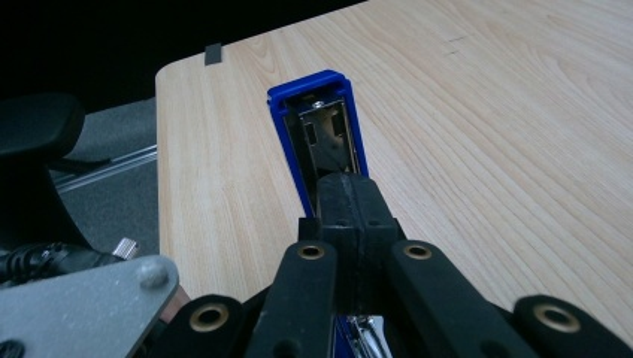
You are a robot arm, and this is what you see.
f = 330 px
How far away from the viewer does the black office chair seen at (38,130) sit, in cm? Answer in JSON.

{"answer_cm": 26.6}

